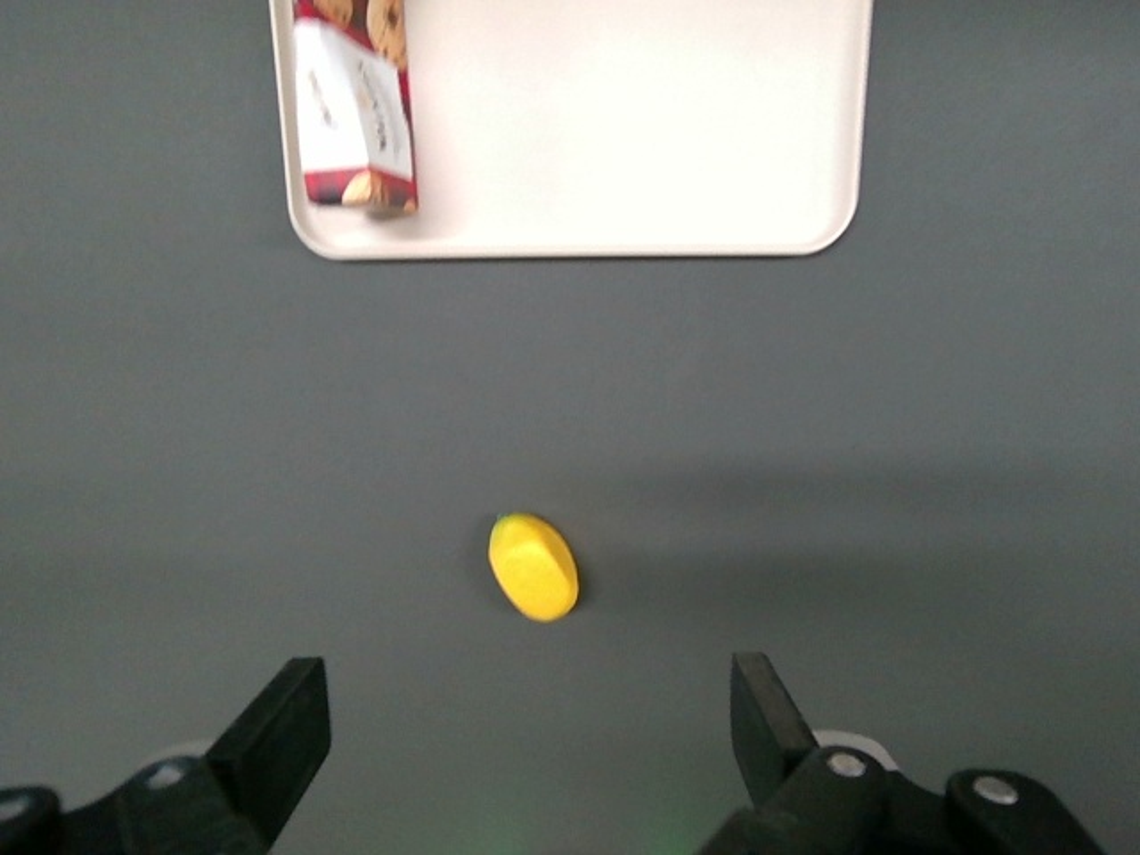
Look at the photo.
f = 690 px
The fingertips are 34.0 centimetres off the table.
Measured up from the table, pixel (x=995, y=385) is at 0.0 centimetres.
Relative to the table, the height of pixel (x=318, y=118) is 7.0 centimetres.
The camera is 48.5 centimetres above the table.
